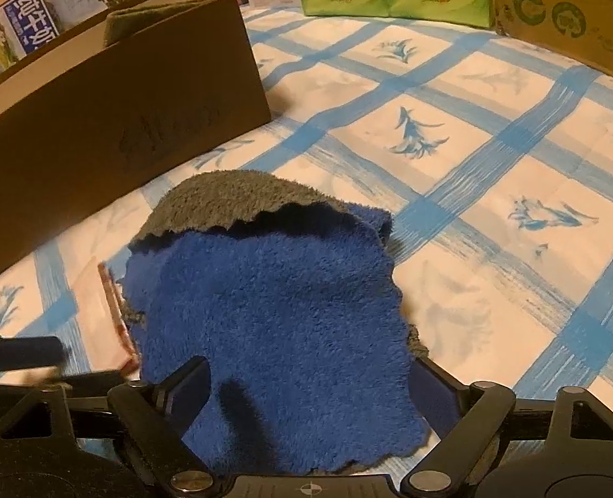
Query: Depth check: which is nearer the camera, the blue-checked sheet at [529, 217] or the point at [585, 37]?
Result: The blue-checked sheet at [529, 217]
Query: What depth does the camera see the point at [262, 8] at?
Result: 58.9 centimetres
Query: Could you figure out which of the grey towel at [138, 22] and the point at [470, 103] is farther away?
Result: The point at [470, 103]
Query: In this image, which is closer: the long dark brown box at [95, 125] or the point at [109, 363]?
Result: The point at [109, 363]
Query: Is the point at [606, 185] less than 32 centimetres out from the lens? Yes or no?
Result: Yes
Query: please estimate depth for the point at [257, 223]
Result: 18.9 centimetres
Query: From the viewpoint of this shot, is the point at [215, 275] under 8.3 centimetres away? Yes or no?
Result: No
